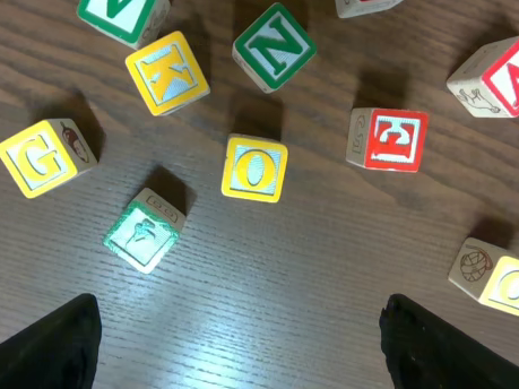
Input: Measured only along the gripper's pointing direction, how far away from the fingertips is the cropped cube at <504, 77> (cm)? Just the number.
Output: 11.3
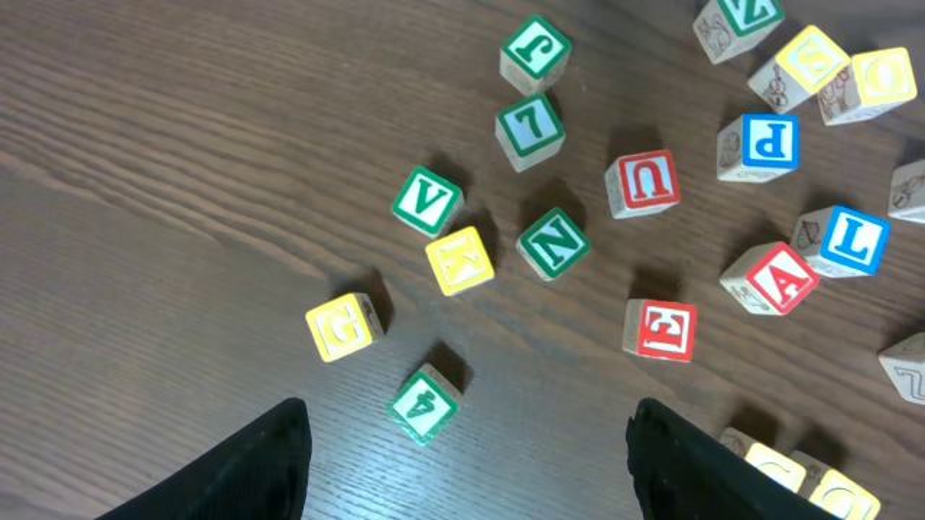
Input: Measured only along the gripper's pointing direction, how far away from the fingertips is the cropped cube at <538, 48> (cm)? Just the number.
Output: 22.1
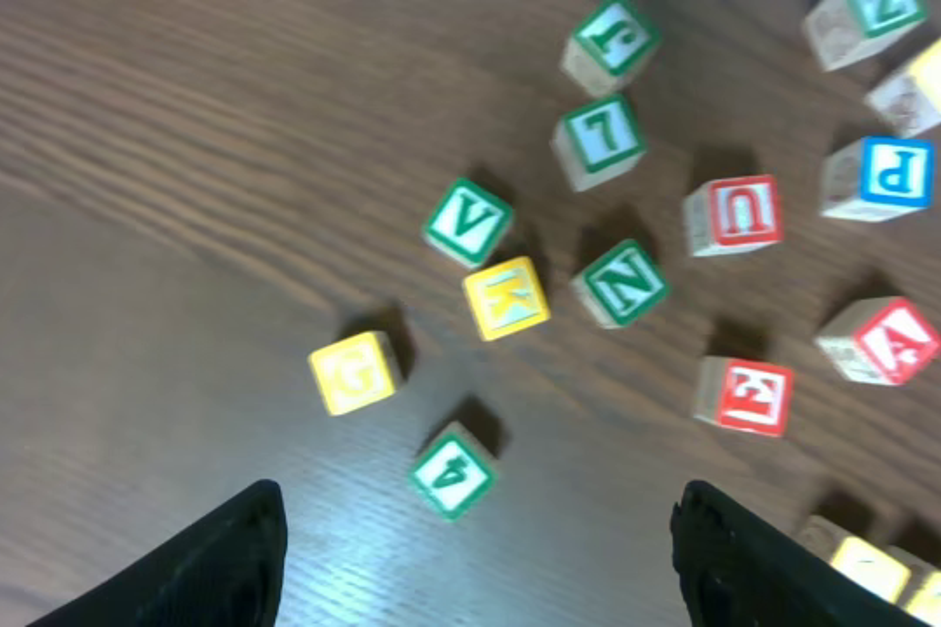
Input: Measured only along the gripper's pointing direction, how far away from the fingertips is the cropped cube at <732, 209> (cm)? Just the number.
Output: 17.4
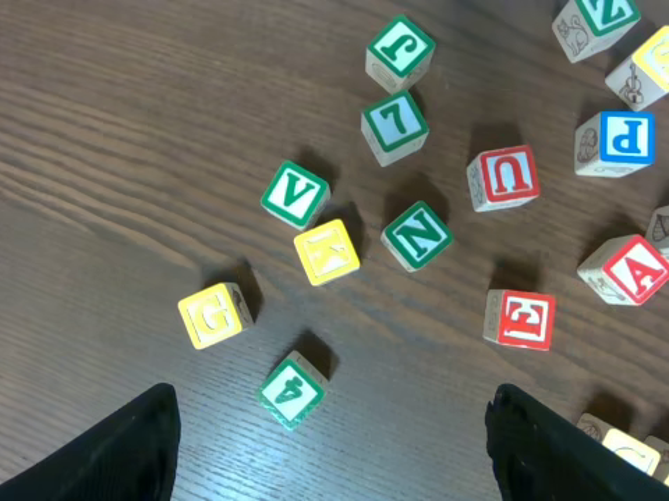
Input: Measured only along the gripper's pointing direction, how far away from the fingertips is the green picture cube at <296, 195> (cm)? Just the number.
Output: 17.8
